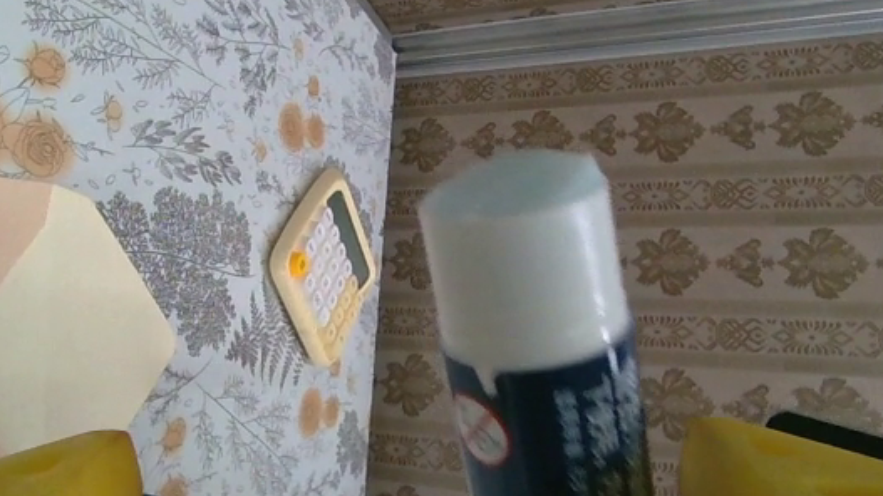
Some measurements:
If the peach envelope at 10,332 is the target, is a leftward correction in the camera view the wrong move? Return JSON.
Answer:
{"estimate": "no"}
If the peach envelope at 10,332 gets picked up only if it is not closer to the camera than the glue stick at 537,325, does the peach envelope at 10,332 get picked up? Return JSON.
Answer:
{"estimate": "yes"}
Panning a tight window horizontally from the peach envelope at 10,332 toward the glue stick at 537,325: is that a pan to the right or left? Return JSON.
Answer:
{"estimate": "right"}
